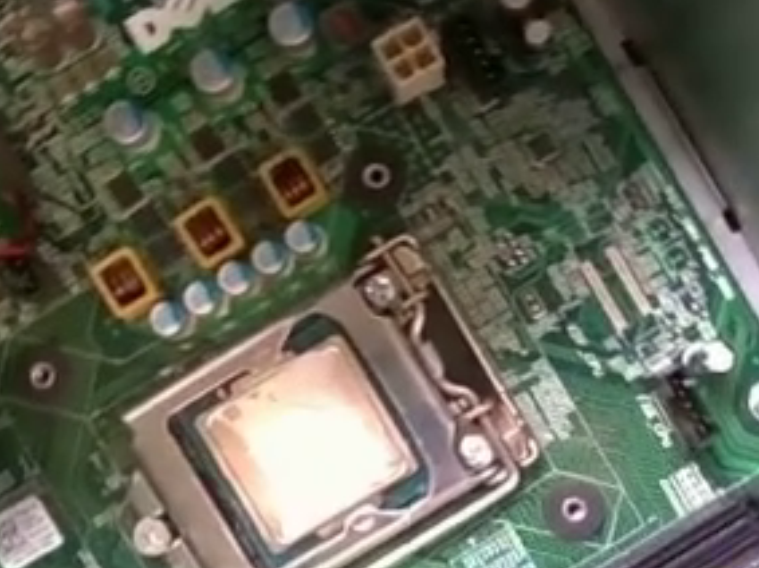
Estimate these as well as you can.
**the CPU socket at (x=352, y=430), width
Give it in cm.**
4.8 centimeters

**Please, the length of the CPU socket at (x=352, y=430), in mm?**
72 millimeters

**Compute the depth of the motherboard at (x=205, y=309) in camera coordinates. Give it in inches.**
7.8 inches

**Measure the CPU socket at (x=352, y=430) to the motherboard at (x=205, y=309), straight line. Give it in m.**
0.035 meters

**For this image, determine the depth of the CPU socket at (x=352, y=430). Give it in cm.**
20.1 centimeters

